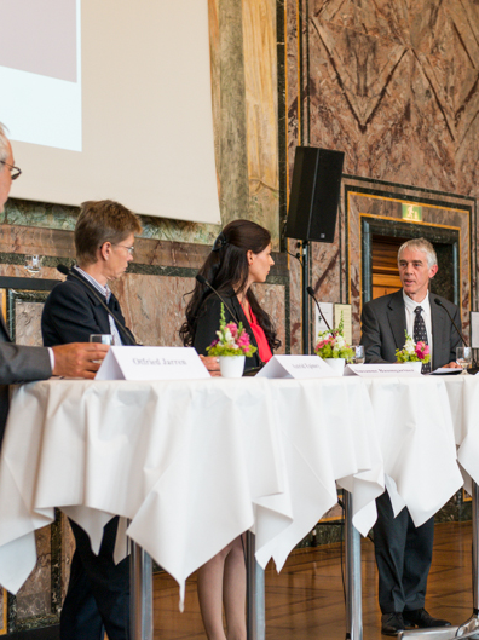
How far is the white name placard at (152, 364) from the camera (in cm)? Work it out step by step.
Edges: (95, 375), (210, 375)
True size: about 27.7 cm
Size in the image = 210 - 95 = 115 px
Focal length: about 1040 px
Depth = focal length * true size / size in the image = 1040 * 27.7 / 115 = 250.5 cm
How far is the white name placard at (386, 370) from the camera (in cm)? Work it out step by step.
Edges: (344, 370), (418, 369)
True size: about 24.1 cm
Size in the image = sqrt((418 - 344)^2 + (370 - 369)^2) = 74 px
Depth = focal length * true size / size in the image = 1040 * 24.1 / 74 = 338.7 cm
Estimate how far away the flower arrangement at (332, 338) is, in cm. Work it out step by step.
Edges: (342, 320), (342, 358)
True size: about 12.2 cm
Size in the image = 358 - 320 = 38 px
Depth = focal length * true size / size in the image = 1040 * 12.2 / 38 = 333.9 cm
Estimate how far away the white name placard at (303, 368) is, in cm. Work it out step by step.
Edges: (255, 376), (340, 376)
True size: about 23.4 cm
Size in the image = 340 - 255 = 85 px
Depth = focal length * true size / size in the image = 1040 * 23.4 / 85 = 286.3 cm
